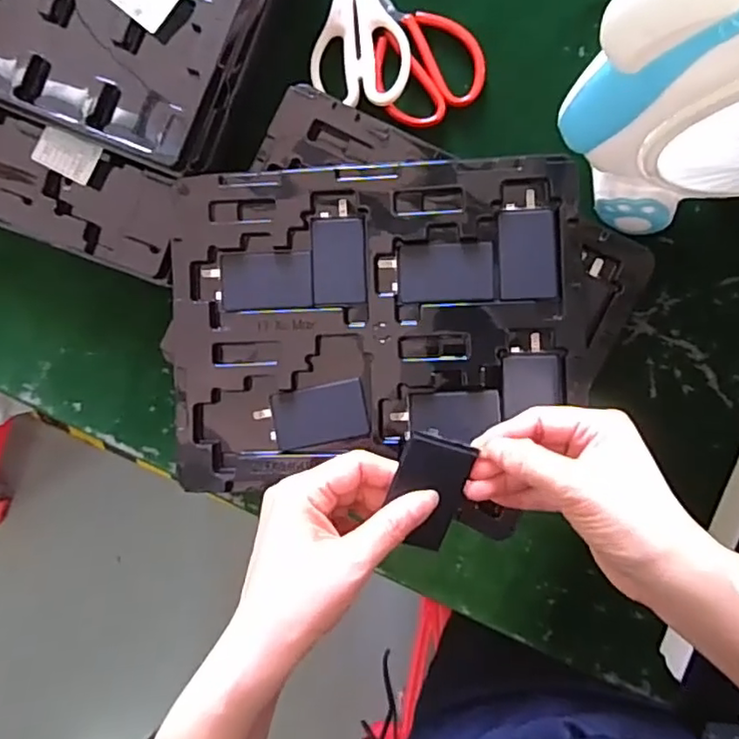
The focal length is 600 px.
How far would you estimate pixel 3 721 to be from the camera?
1.421 m

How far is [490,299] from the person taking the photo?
401 mm

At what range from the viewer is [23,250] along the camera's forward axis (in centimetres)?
49.5

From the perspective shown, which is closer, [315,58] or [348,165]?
[348,165]

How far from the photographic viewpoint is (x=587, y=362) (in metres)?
0.397

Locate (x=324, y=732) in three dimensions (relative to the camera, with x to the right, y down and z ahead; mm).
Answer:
(-78, 633, 1127)

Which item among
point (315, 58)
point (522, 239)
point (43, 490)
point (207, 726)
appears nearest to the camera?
point (207, 726)

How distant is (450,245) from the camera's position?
1.321ft

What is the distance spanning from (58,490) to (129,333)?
1.116 m

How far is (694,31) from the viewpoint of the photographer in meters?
0.232

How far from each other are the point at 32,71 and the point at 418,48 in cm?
28.4

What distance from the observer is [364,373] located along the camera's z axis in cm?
41.5

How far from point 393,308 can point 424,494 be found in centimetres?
13.3

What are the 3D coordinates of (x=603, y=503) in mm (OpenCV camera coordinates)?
(110, 62, 290)

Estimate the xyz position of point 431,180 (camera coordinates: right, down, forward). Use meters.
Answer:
(0.042, -0.128, 0.397)

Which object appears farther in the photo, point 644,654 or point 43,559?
point 43,559

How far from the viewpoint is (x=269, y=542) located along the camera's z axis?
0.323 meters

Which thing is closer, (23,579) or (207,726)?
(207,726)

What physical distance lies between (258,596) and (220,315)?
0.633 ft

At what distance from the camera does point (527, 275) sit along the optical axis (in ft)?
1.299

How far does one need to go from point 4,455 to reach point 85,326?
102.5 cm

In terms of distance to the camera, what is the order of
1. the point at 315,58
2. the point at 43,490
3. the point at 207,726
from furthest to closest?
the point at 43,490 → the point at 315,58 → the point at 207,726

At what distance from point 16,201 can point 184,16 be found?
0.639 ft
